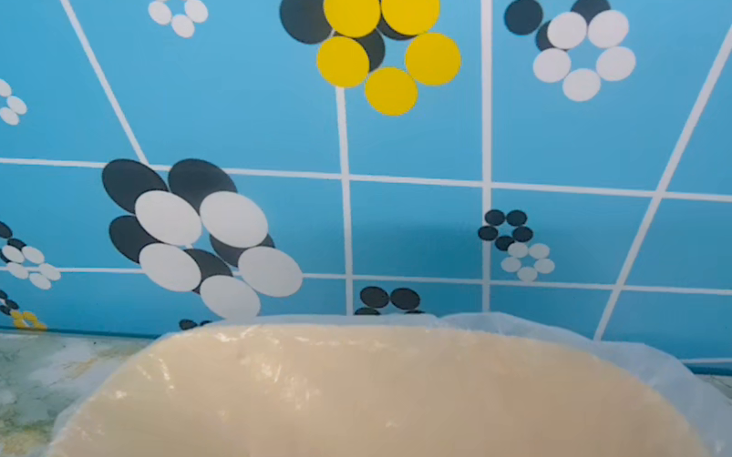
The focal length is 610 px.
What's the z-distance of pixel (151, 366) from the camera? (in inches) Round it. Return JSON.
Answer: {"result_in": 9}
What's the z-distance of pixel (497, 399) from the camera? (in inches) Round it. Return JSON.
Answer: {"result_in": 8}
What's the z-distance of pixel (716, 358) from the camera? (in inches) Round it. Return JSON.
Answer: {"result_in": 20}
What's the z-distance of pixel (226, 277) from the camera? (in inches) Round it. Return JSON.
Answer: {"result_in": 20}
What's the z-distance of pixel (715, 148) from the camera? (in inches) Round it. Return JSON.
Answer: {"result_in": 15}
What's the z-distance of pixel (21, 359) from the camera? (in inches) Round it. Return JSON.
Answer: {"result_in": 22}
